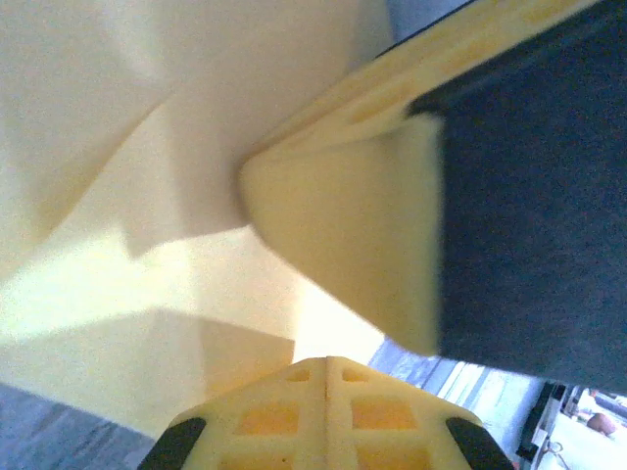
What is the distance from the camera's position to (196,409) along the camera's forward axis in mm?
67

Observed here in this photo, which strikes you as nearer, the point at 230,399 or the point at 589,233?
the point at 589,233

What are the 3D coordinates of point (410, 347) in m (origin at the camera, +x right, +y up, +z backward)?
(0.013, -0.016, -0.054)

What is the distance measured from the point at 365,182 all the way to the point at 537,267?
0.022 meters

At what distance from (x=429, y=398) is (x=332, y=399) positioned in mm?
18

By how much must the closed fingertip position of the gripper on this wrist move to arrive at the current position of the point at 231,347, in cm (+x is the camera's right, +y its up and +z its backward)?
(-2.0, 1.1, 1.1)

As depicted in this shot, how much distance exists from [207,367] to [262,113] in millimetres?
51

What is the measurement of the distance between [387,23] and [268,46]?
35 millimetres

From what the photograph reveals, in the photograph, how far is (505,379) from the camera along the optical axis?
1.114 feet

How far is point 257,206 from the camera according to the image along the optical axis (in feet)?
0.220

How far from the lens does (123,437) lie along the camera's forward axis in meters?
0.069

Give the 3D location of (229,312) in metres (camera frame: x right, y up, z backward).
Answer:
(-0.018, -0.016, -0.078)

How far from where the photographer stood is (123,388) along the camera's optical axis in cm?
6.6

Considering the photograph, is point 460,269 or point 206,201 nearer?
point 460,269

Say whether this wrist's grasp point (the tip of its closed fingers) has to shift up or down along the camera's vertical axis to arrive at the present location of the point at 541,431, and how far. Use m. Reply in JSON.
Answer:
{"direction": "down", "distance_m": 0.276}

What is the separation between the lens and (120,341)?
6.2cm

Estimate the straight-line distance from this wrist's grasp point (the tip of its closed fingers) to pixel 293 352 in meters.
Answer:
0.011

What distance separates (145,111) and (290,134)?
23 mm

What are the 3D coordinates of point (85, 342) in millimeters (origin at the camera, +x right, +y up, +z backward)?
(-36, -16, -58)

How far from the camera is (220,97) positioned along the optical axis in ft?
0.205

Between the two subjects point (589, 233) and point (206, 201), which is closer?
point (589, 233)

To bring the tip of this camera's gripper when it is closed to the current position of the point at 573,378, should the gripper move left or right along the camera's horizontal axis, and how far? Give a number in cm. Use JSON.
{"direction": "right", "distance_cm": 3.4}

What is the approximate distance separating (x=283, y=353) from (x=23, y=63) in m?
0.076

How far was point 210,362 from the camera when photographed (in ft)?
0.258

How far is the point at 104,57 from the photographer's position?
4.9 centimetres
